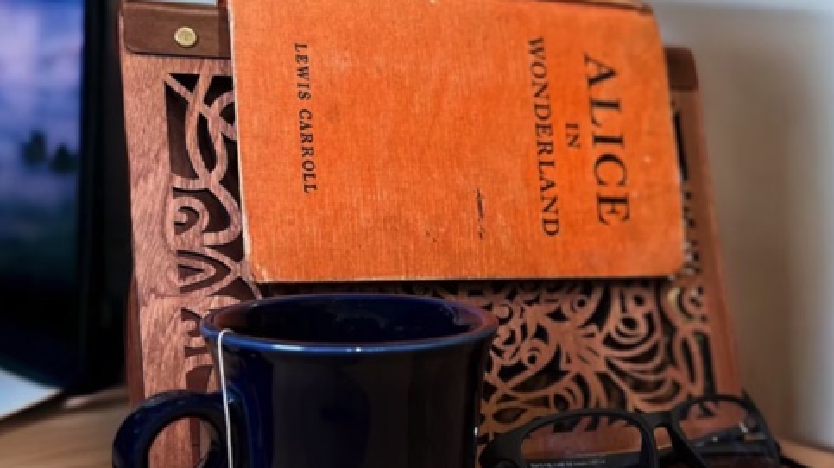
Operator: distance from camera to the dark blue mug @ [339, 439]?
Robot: The depth is 45.3 cm.
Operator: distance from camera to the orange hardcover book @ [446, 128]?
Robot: The depth is 59.1 cm.
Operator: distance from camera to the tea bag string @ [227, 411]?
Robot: The depth is 46.6 cm.
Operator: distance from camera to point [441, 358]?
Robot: The depth is 45.7 cm.
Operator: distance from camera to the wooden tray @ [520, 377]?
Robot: The depth is 60.2 cm.
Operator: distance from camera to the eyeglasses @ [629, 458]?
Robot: The depth is 58.6 cm.
